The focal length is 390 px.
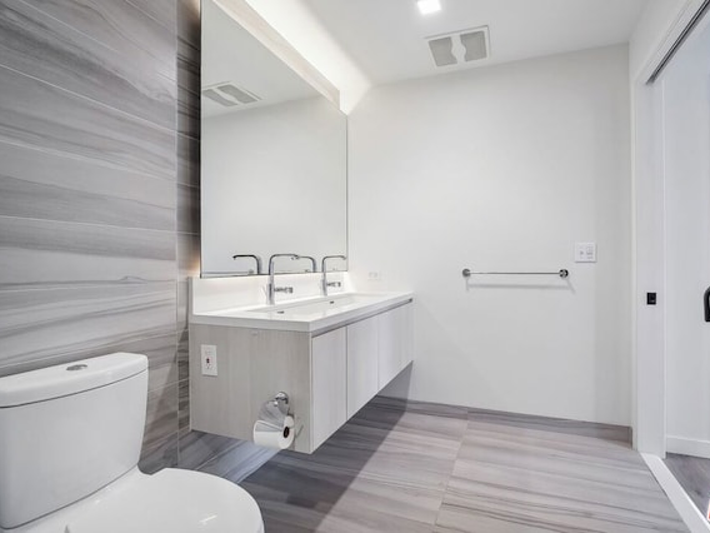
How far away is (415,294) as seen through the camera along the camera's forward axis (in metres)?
2.81

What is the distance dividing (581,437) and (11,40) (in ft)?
10.2

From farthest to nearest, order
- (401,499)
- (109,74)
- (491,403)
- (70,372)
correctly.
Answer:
(491,403), (401,499), (109,74), (70,372)

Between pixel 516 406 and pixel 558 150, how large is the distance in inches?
66.1

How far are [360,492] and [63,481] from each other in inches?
47.6

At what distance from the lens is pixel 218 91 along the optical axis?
183 centimetres

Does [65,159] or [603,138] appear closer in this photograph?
[65,159]

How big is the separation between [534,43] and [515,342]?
1873 millimetres

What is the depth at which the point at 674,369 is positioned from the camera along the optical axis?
2.18 meters

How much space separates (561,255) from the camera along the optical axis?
2.45 metres

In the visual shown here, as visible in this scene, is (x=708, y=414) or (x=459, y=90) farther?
(x=459, y=90)

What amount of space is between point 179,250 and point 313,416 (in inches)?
33.9

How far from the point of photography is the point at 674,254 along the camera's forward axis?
2153mm

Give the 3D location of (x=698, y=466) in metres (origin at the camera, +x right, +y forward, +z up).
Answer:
(1.86, 2.05, -1.08)

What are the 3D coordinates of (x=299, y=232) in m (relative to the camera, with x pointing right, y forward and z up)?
(-0.35, 2.51, 0.22)

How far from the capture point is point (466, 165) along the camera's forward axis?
2667mm

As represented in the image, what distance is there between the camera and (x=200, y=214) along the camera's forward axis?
1.72 metres

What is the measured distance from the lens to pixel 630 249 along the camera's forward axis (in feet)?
7.52

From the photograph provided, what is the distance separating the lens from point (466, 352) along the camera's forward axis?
2665 mm

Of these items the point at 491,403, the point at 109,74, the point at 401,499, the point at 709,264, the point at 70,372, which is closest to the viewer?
the point at 70,372

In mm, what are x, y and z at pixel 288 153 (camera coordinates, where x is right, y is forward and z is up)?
(-404, 2408, 692)

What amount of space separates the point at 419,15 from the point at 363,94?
898mm

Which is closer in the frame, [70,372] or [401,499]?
[70,372]
